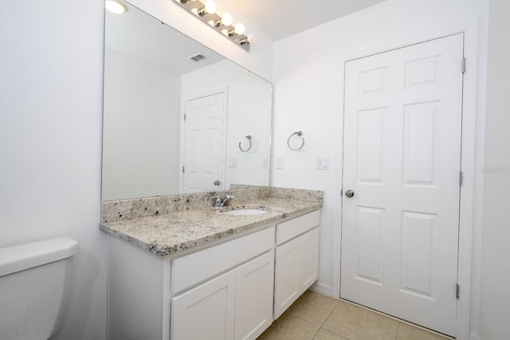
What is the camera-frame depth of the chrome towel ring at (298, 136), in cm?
206.4
